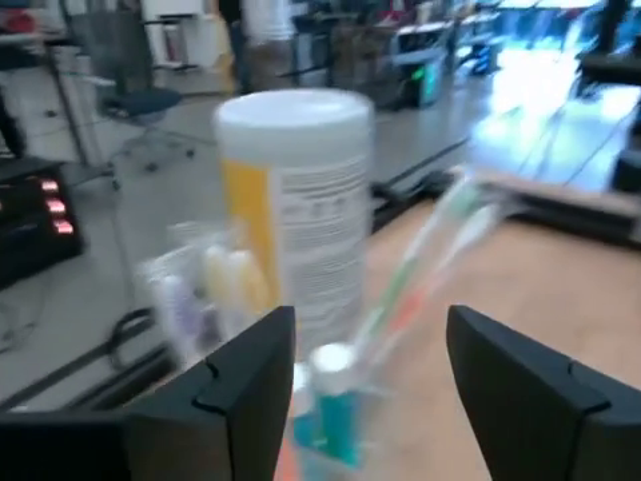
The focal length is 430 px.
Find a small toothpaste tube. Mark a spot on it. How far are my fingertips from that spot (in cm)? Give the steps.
Where the fingertips would meet: pixel (369, 320), depth: about 11.0 cm
Small toothpaste tube: pixel (333, 356), depth: about 24.8 cm
Forward = object depth - fingertip depth = 24.8 - 11.0 = 13.8 cm
Right of the fingertips: about -0.8 cm
Down from the fingertips: about 4.5 cm
Straight-line distance = sqrt(forward^2 + right^2 + down^2) = sqrt(13.8^2 + (-0.8)^2 + 4.5^2) = 14.5 cm
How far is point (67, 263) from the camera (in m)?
2.17
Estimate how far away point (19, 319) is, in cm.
178.6
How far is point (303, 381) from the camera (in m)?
0.23
